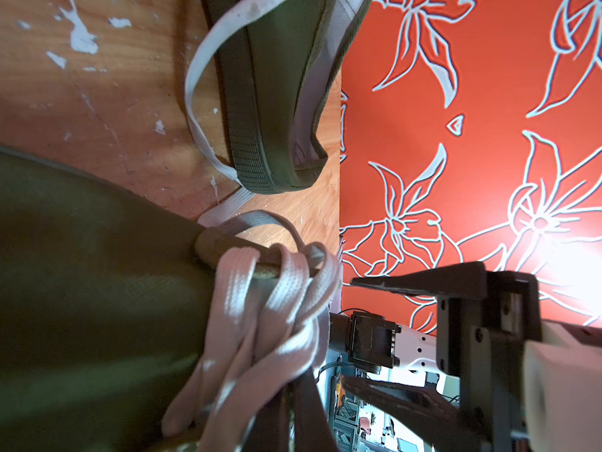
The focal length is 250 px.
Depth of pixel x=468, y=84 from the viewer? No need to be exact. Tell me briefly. 55 centimeters.
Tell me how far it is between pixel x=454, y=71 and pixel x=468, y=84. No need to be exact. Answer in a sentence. It comes to 4 centimeters.
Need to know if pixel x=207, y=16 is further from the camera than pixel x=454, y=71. no
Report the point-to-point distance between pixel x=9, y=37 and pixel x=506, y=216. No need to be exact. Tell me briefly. 79 centimeters
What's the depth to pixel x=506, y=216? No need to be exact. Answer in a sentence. The depth is 61 centimeters.
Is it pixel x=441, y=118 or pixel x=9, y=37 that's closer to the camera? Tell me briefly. Should be pixel x=9, y=37.
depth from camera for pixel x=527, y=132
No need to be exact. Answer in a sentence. The depth is 55 centimeters.
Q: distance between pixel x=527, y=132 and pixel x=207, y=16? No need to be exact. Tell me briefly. 67 centimeters
